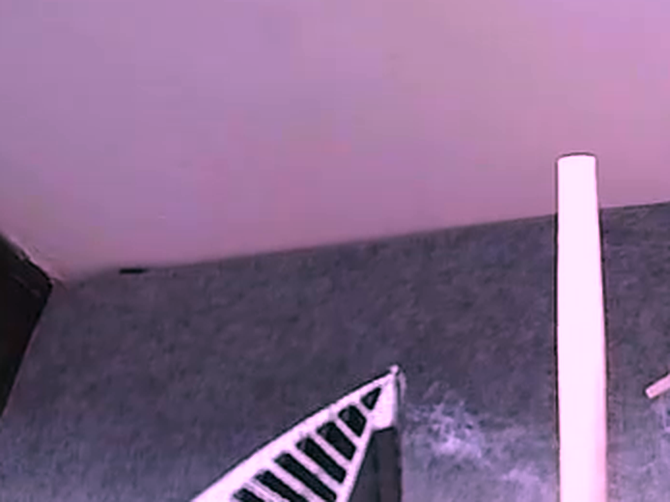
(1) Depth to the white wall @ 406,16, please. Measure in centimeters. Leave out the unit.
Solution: 33.9
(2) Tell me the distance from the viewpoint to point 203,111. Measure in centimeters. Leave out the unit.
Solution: 40.9
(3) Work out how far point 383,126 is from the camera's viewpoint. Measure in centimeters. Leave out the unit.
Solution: 39.3
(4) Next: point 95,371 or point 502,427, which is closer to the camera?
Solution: point 502,427
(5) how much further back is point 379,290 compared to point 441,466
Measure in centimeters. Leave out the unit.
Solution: 7.4
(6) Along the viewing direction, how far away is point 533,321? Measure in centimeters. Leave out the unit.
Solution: 38.9
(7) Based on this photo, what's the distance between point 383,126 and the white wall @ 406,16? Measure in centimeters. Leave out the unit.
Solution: 6.5
